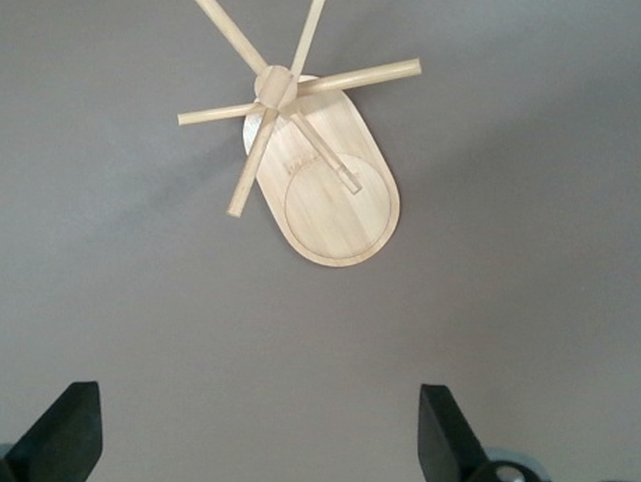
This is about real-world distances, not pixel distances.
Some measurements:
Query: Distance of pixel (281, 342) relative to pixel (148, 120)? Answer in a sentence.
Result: My estimate is 300 mm.
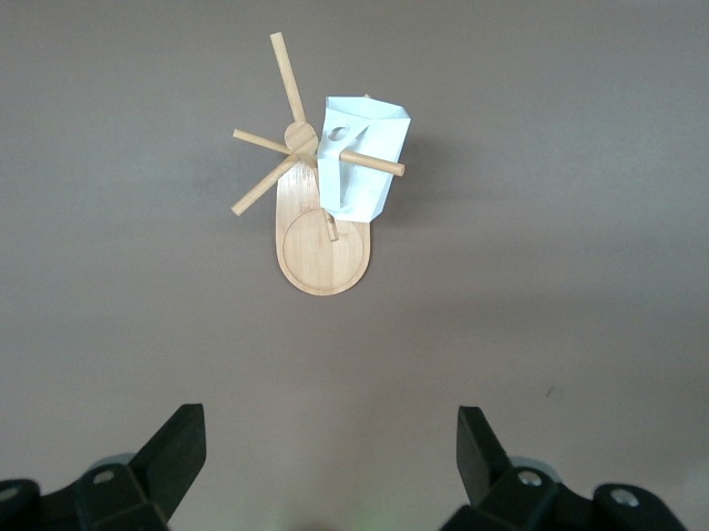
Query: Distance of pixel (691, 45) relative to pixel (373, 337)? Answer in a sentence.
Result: My estimate is 621 mm.
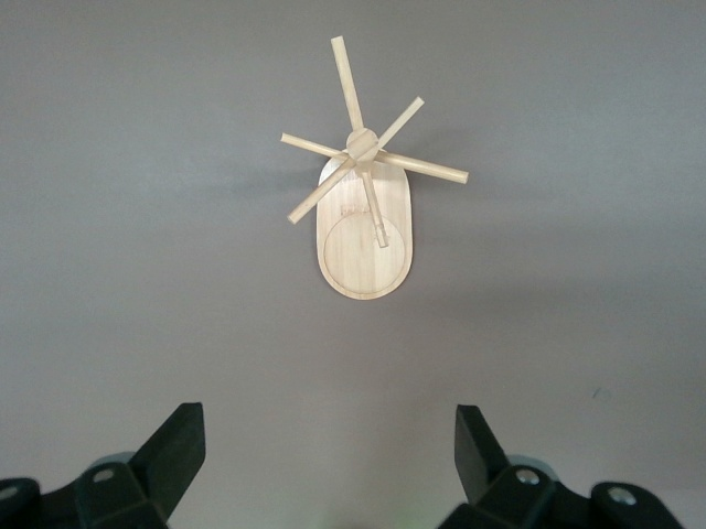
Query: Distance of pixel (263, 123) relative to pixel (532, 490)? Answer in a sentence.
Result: My estimate is 595 mm.
